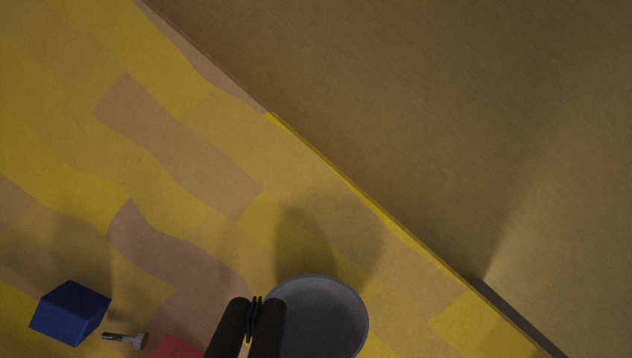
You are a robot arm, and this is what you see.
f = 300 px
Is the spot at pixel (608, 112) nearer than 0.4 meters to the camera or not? No
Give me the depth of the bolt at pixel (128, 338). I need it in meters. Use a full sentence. The bolt at pixel (128, 338) sits 0.263 meters from the camera.
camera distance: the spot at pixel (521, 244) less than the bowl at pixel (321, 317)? No
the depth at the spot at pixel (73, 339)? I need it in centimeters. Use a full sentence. The camera sees the spot at pixel (73, 339) at a depth of 23.9 centimeters.
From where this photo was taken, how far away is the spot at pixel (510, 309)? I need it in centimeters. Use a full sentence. The camera sees the spot at pixel (510, 309) at a depth of 89.9 centimeters.
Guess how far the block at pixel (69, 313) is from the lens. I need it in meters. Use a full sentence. The block at pixel (69, 313) is at a depth of 0.235 meters.
